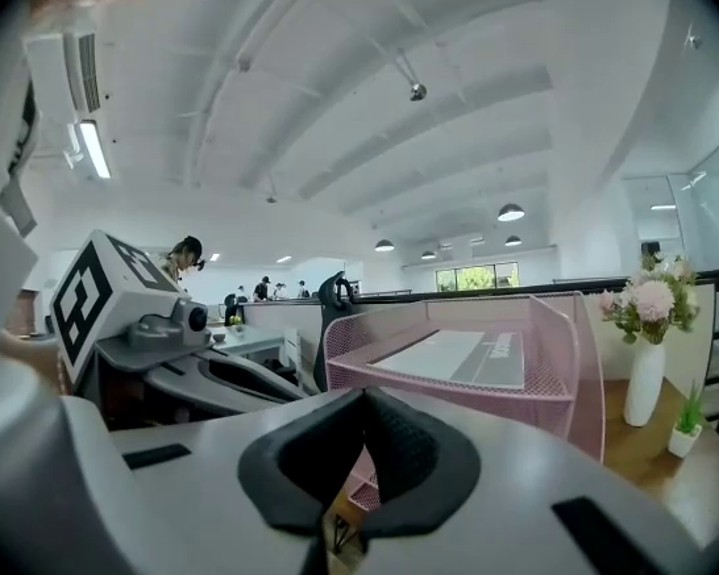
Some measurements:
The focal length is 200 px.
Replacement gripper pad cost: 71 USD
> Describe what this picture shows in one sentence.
A wide-angle gripper view of a bright office, with a pink mesh desk organizer ahead, a vase of flowers on the right, and a few people in the background on the left.
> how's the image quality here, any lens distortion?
Strong fisheye distortion, slightly soft
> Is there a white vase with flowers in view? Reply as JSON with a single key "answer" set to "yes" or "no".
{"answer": "yes"}
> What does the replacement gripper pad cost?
The replacement gripper pad costs 71 USD.
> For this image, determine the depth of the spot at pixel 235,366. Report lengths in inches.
5.0 inches
